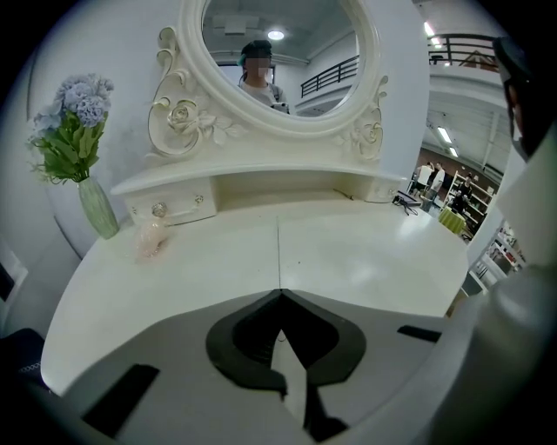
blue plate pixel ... No blue plate visible
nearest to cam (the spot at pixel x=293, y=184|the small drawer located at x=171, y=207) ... small drawer located at x=171, y=207
